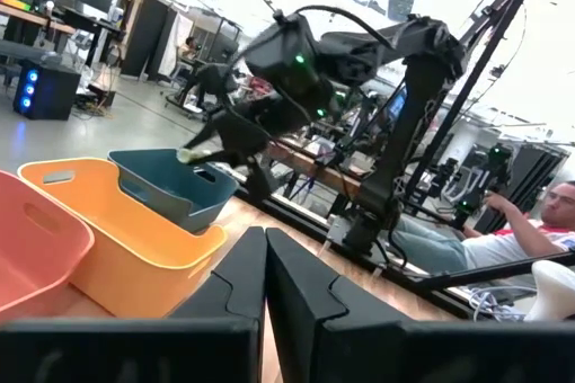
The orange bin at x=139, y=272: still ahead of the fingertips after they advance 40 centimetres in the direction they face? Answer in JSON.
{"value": false}

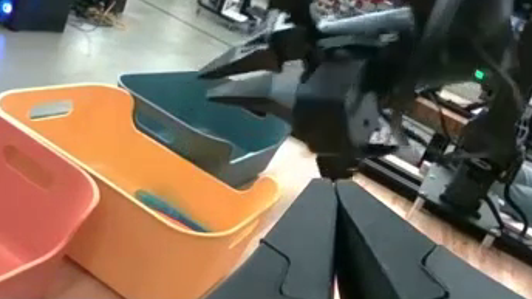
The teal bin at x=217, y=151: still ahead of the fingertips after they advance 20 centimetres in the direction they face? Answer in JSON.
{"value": true}

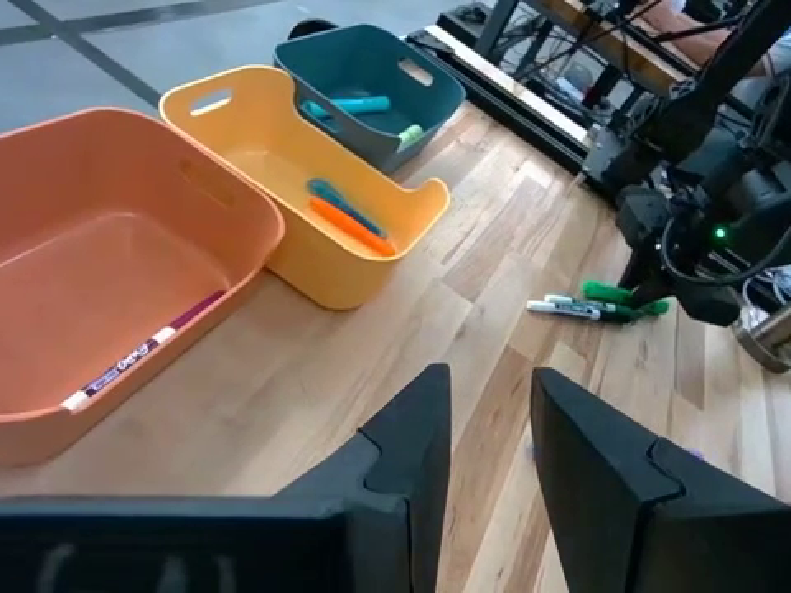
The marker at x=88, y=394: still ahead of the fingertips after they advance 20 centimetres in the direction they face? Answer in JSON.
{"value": false}

